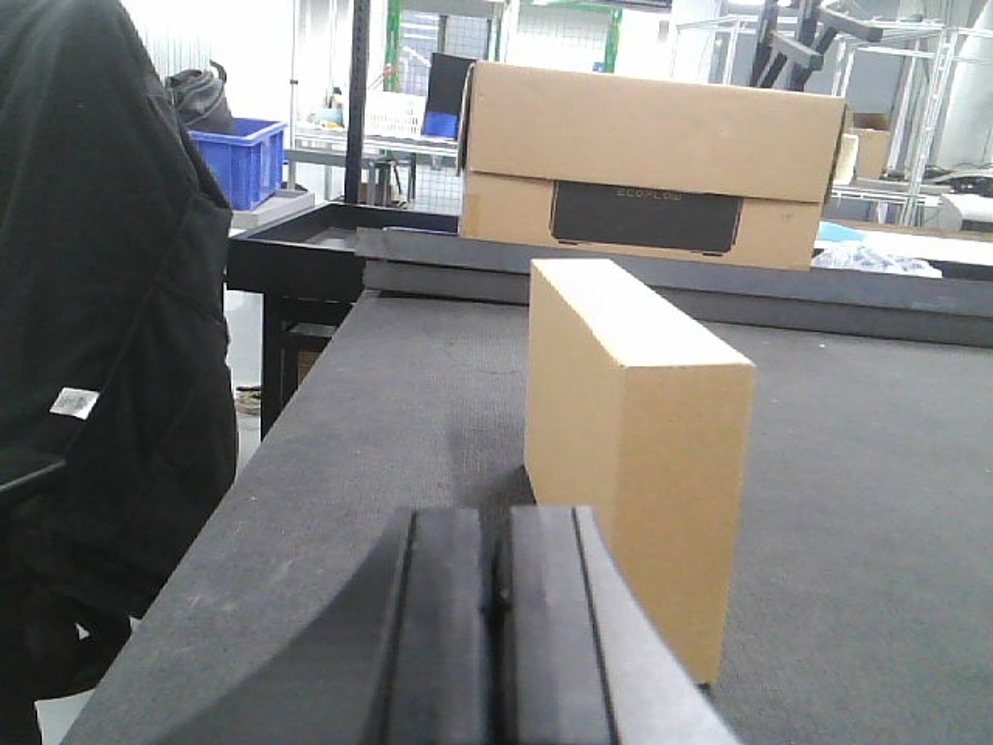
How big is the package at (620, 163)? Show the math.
Physical size ≈ 47.7 cm
Endpoints: (463, 148), (827, 184)
Size in pixels = sqrt((827 - 463)^2 + (184 - 148)^2) = 366 px
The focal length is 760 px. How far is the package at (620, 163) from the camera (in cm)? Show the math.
Depth = focal length * physical size / size in pixels = 760 * 47.7 / 366 = 99.0 cm
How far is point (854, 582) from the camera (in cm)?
43.6
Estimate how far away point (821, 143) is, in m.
0.989
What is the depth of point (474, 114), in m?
0.958
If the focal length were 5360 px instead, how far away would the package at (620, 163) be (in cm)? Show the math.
Depth = focal length * physical size / size in pixels = 5360 * 47.7 / 366 = 698.6 cm
